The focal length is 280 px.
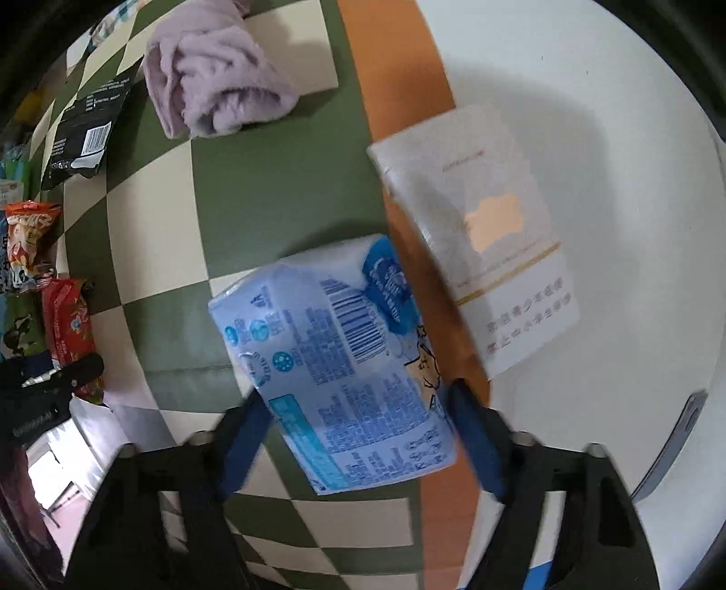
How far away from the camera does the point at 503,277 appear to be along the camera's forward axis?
0.348 ft

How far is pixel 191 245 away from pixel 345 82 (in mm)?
101

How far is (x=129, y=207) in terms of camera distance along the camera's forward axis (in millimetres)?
107

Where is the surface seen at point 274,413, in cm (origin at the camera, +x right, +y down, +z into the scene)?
(-2.9, 3.6, 8.8)

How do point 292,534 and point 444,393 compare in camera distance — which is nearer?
point 444,393

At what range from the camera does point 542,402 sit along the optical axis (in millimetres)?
125

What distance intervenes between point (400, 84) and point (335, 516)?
0.25 meters

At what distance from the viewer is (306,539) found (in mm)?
170

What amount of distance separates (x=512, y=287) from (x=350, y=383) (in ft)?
0.26

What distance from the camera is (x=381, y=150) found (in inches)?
3.72

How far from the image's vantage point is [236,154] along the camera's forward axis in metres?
0.10

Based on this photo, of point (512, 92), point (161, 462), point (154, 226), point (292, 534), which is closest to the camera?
point (161, 462)

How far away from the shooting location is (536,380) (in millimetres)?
121

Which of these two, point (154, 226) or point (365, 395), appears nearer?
point (365, 395)

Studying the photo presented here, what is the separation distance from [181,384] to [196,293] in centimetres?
5.7

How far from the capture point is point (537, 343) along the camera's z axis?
0.11 meters

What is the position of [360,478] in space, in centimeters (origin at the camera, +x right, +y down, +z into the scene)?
(0.0, 6.4, 9.2)

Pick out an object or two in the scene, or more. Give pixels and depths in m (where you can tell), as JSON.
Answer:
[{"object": "white tabletop", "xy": [612, 135]}, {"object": "red pack", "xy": [68, 327]}, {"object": "light blue tissue pack", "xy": [336, 363], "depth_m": 0.082}, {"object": "orange strip", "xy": [399, 91], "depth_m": 0.090}, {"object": "pink fluffy towel", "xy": [218, 86]}, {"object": "white tissue pack", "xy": [480, 236], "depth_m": 0.102}]
